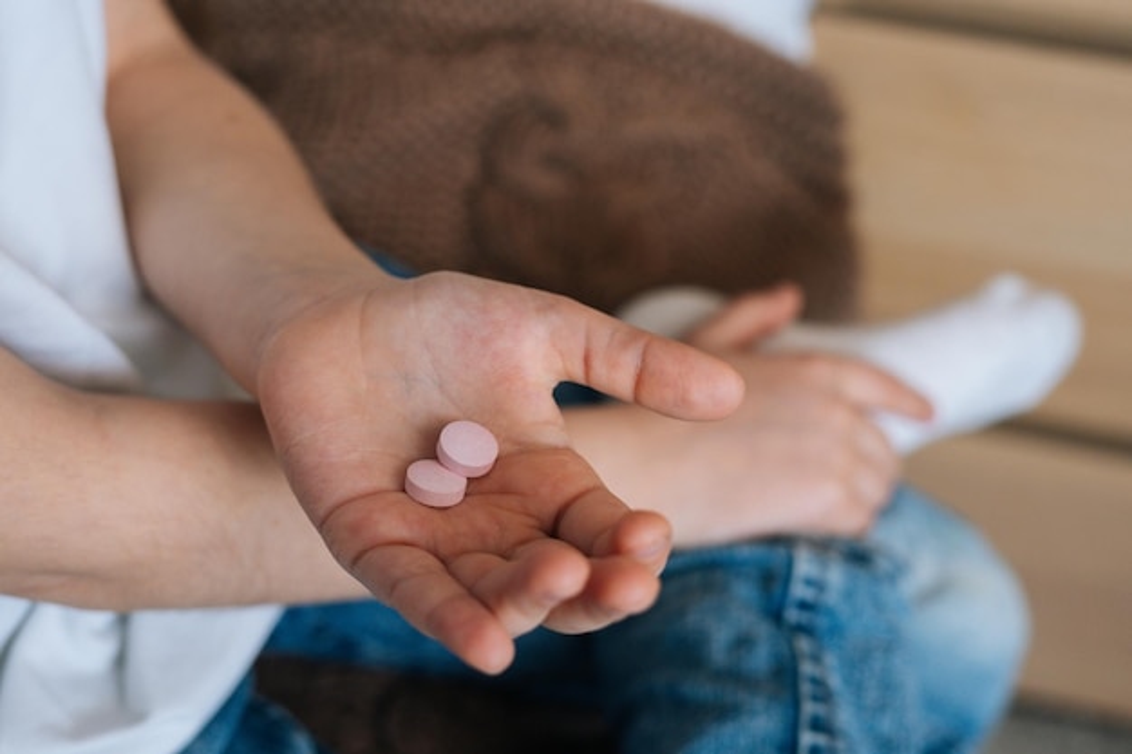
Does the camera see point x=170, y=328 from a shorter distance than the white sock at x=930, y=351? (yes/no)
yes
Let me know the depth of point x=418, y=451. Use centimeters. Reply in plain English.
Point x=418, y=451 has a depth from the camera of 45.3 centimeters.
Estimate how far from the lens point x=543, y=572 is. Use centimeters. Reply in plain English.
In camera coordinates, point x=543, y=572 has a depth of 39.9 centimeters.
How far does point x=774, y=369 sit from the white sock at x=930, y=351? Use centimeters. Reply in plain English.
Going straight from the white sock at x=930, y=351 to point x=774, y=369 covers 9.5 centimeters.
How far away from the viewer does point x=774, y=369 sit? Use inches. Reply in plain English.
Along the camera's viewing axis, point x=774, y=369 is 24.8 inches out.
